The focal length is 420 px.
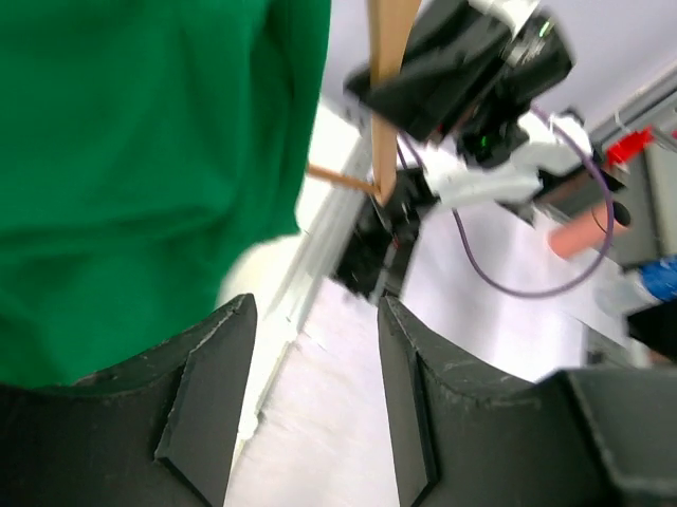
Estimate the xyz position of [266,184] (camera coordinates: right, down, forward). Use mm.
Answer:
(-39, -44, 252)

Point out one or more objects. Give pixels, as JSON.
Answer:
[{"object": "t-shirt", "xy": [138, 158]}]

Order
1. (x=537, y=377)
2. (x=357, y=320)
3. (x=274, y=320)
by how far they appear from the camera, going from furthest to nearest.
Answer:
(x=537, y=377), (x=357, y=320), (x=274, y=320)

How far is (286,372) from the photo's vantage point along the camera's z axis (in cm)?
51.7

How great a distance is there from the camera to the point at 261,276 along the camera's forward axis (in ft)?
1.857

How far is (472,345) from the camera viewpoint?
25.72 inches

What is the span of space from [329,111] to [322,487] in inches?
24.25

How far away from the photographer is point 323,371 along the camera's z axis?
1.758 ft

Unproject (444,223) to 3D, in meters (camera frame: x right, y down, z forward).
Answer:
(0.209, -0.062, 0.758)

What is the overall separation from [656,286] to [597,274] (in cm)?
13.0

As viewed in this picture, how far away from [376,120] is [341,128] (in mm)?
494

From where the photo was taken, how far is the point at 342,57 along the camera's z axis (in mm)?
744

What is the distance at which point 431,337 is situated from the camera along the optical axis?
0.333 feet

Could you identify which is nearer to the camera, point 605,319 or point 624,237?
point 605,319

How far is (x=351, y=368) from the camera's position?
55.4 cm

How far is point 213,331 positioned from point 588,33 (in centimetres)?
76.2

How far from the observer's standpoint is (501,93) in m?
0.372

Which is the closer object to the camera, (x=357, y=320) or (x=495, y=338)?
(x=357, y=320)
